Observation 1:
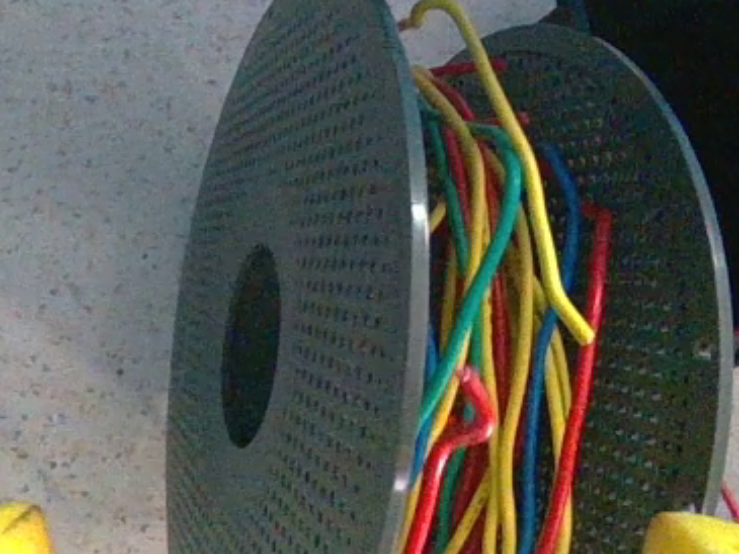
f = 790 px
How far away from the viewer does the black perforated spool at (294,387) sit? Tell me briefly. Approximately 17.1 cm.
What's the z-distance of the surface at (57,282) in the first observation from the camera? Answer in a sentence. Its depth is about 28.8 cm.
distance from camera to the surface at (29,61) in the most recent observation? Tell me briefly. Around 29.8 cm.
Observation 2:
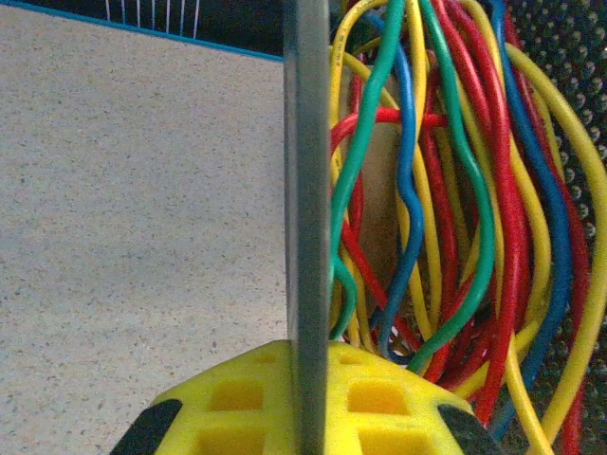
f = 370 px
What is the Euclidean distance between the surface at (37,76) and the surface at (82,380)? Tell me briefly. Best guess: 32.9 cm.
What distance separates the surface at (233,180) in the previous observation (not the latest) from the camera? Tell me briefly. Approximately 23.7 cm.
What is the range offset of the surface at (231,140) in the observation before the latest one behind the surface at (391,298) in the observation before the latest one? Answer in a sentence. That's about 10.8 cm.
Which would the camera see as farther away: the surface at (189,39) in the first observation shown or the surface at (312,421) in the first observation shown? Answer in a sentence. It would be the surface at (189,39) in the first observation shown.
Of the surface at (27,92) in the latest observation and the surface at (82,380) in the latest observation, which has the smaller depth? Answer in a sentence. The surface at (82,380) in the latest observation is the nearer one.
